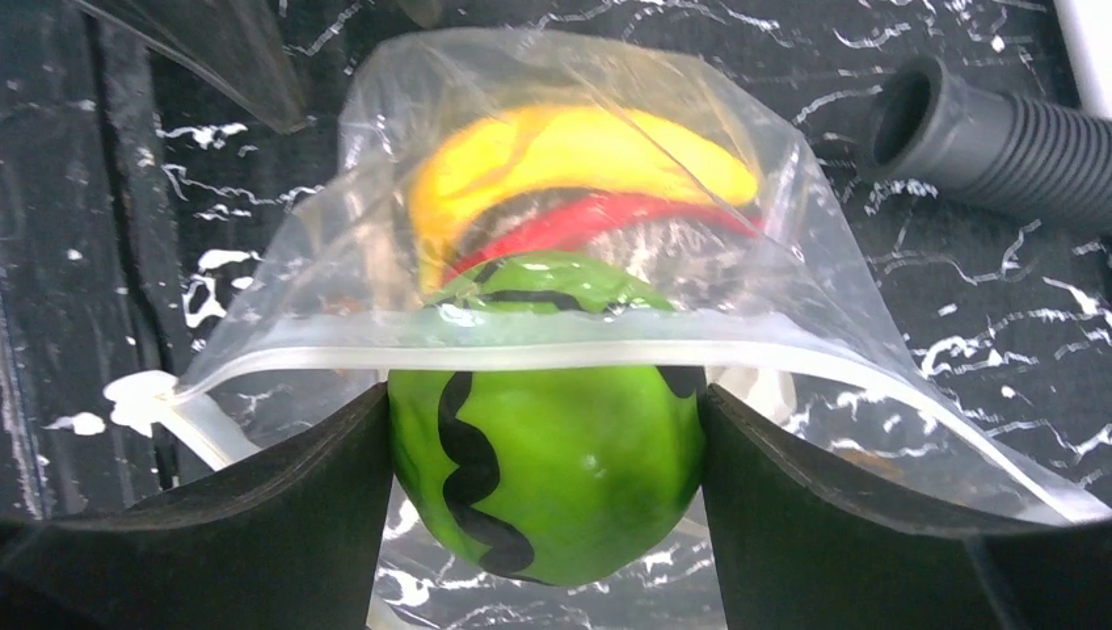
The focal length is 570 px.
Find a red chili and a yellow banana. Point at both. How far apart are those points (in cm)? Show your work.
Red chili: pixel (599, 213), depth ~ 27.7 cm
Yellow banana: pixel (542, 147), depth ~ 27.9 cm
Offset in the image plane ~ 4.3 cm
Depth offset = 27.9 - 27.7 = 0.2 cm
Total distance = sqrt(offset in the image plane**2 + depth offset**2) = sqrt(4.3**2 + 0.2**2) = 4.3 cm
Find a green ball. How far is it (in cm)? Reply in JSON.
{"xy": [550, 456], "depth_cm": 10.9}
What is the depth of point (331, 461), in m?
0.096
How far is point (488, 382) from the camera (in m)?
0.112
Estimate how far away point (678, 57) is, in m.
0.294
